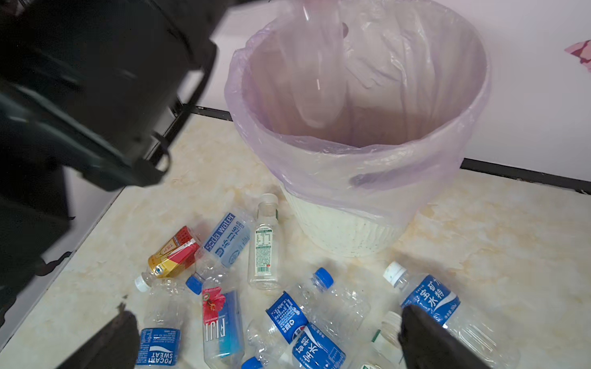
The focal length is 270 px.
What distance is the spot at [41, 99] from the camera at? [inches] 3.0 inches
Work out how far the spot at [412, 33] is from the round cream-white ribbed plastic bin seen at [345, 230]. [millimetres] 265 millimetres
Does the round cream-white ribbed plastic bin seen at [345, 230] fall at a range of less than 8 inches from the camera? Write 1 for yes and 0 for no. 0
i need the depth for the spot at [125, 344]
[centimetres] 8.5 centimetres
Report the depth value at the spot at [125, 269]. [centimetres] 54.7 centimetres
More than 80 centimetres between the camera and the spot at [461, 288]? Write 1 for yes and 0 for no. 0
